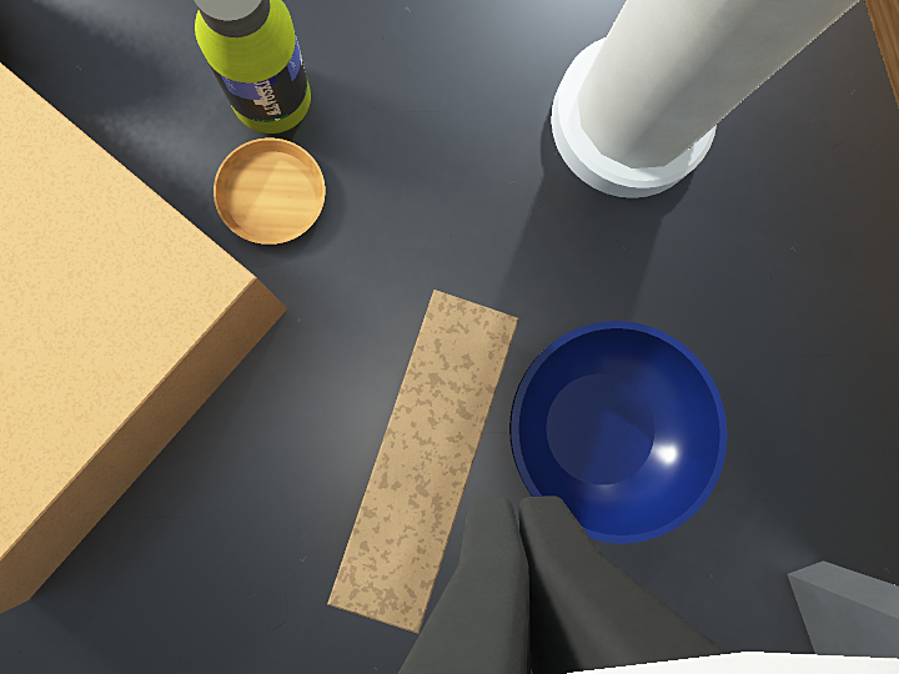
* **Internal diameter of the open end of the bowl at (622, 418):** 0.102 meters
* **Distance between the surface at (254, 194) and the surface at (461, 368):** 0.159 meters
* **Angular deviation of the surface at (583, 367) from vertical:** 56 degrees
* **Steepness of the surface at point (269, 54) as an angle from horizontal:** 65 degrees
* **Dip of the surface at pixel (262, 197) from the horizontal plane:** 0 degrees
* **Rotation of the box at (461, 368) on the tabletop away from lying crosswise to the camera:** 72 degrees
